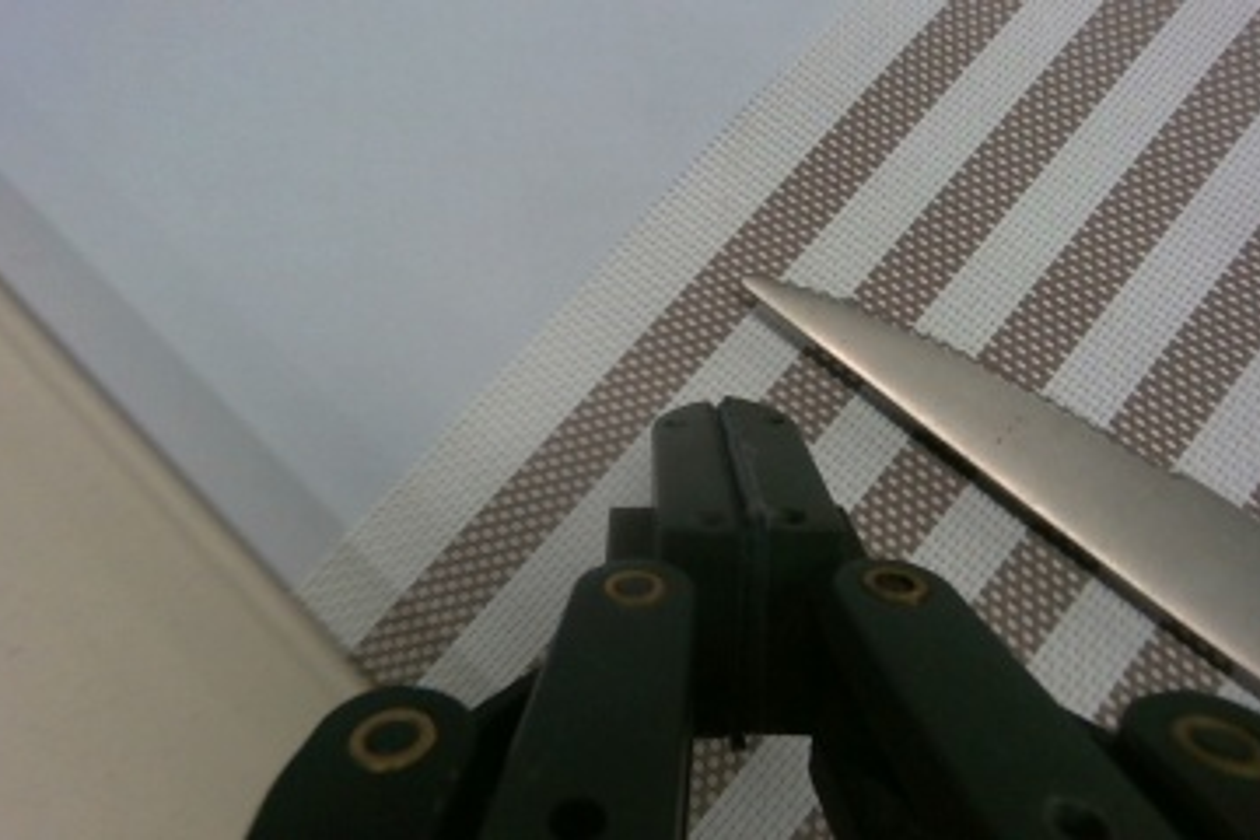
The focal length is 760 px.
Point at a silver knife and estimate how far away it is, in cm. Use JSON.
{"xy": [1100, 491], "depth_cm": 11.7}
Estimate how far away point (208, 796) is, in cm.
11.2
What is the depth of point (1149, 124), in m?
0.134
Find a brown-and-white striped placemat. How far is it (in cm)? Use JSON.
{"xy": [1030, 194], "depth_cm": 13.2}
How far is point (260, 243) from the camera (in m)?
0.139
